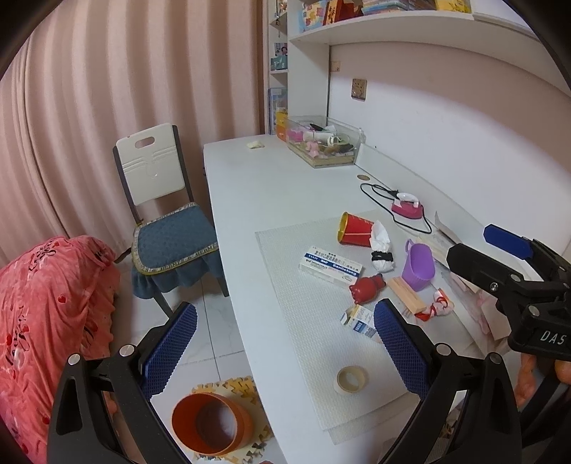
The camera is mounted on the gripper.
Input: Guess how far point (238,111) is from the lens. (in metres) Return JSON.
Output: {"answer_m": 1.089}
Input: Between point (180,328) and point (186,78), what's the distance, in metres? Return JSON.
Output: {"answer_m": 1.307}
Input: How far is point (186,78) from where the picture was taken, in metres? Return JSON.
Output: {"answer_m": 0.852}
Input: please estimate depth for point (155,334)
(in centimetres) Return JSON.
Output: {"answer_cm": 7.7}
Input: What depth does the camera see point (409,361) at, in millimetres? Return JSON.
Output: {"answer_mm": 71}
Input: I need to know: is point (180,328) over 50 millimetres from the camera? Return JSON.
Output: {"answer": true}
